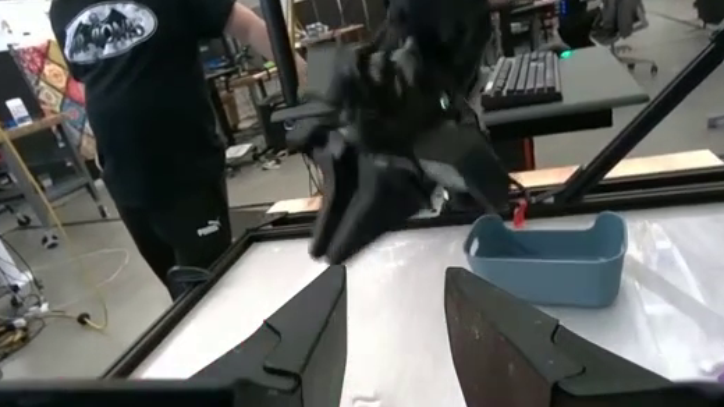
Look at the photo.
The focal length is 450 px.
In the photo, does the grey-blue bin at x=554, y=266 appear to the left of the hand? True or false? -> False.
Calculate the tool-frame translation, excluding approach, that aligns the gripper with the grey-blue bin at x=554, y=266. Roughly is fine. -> 18 cm to the right; 14 cm down.
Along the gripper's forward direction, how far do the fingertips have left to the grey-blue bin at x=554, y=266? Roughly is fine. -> Approx. 28 cm.
